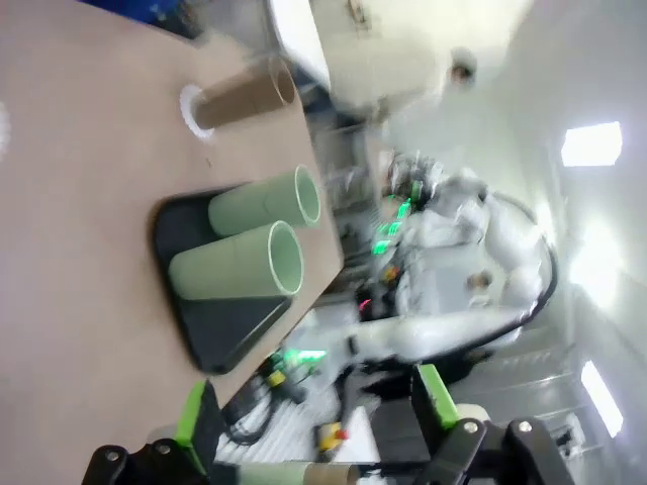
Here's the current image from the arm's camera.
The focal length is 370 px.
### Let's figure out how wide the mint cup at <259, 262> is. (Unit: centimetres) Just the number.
7.2

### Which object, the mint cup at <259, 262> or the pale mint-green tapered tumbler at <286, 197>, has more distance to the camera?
pale mint-green tapered tumbler

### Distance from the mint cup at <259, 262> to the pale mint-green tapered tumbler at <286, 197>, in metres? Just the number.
0.133

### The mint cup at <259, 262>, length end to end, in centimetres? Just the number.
17.3

